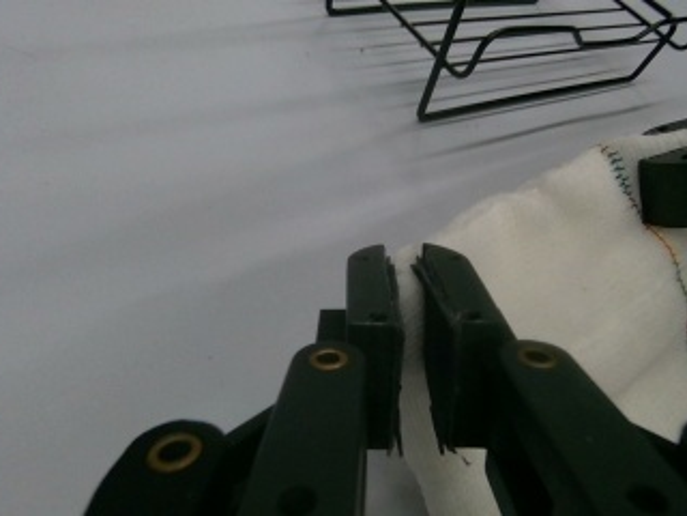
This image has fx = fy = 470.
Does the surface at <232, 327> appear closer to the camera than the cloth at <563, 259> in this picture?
No.

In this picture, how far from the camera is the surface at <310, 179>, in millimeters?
206 mm.

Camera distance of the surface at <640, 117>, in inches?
11.9 in.

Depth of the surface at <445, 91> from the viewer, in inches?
10.7 in.

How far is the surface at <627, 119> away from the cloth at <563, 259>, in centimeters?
23.5 cm.

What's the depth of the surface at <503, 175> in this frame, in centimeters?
23.5 cm.

